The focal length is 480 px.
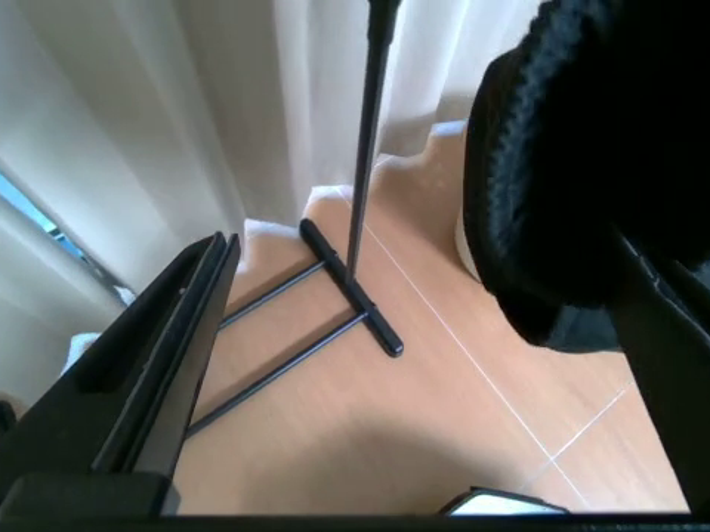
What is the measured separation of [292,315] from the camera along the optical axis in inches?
45.73

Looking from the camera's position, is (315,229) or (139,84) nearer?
(139,84)

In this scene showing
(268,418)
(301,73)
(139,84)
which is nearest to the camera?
(139,84)

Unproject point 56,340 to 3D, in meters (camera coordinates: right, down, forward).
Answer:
(-0.621, 0.156, 1.032)

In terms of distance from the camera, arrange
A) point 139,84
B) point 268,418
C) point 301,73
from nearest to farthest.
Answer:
point 139,84, point 301,73, point 268,418

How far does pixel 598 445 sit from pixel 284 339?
0.759 m

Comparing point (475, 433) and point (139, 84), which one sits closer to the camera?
point (139, 84)

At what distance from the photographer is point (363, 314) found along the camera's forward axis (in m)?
1.144

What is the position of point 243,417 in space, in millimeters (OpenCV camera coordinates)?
(-243, 329, 1062)

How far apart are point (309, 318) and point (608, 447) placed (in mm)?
749

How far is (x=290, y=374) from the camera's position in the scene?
1105 millimetres

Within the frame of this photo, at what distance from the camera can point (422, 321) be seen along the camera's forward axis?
1.175 meters

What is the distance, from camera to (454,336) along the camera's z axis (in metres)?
1.165

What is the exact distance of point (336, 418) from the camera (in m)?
1.072

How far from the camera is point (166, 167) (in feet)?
2.640

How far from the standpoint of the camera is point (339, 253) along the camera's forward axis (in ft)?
4.063

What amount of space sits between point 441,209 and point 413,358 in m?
0.421

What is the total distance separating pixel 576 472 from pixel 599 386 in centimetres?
21.1

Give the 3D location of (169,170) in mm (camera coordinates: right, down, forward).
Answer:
(-305, -157, 809)

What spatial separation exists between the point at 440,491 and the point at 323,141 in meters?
0.808

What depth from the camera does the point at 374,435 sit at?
1.062 metres

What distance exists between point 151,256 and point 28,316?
0.785 ft

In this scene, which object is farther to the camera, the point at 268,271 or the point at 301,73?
the point at 268,271
